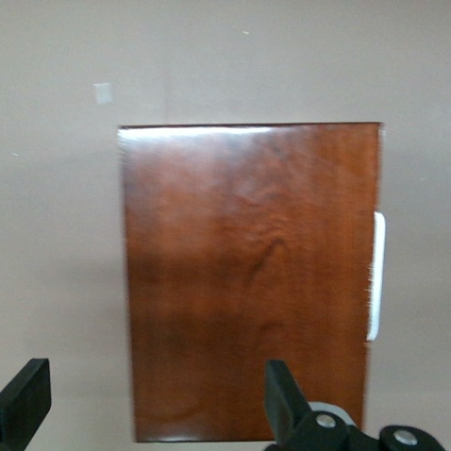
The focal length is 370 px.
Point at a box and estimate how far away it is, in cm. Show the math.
Position in the image: (249, 284)
Edges: (126, 284), (370, 280)
Size in pixels = √((370 − 126)² + (284 − 280)²) = 244 px
Actual size ≈ 25.0 cm
Depth = focal length × actual size ÷ size in pixels = 370 × 25.0 ÷ 244 = 37.9 cm
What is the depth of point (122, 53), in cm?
53.9
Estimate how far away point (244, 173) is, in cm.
35.9
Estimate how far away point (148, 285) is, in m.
0.375
